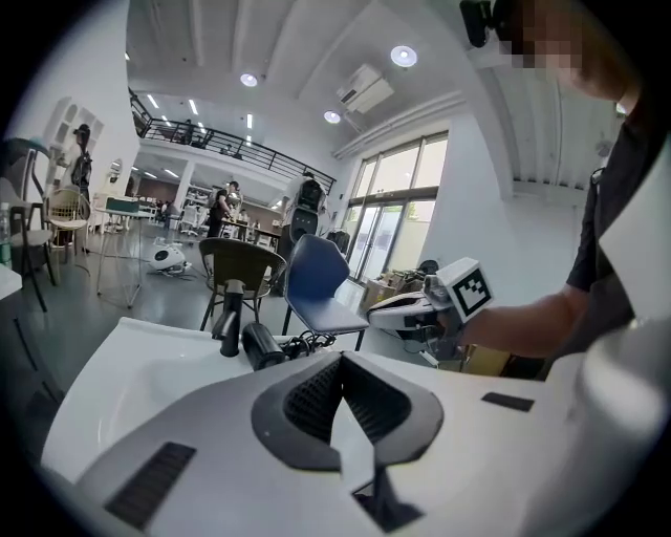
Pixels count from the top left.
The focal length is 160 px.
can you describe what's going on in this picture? a gripper is held over a white table with some black items and a cord on it, and a person on the right is holding a device with a black and white square marker. behind them is a big open room with chairs, a few people, tall windows and a railed upper level.
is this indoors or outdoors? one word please indoors
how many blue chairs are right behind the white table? there's one blue chair.
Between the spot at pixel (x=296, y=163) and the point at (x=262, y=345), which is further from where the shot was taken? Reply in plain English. It's the spot at pixel (x=296, y=163).
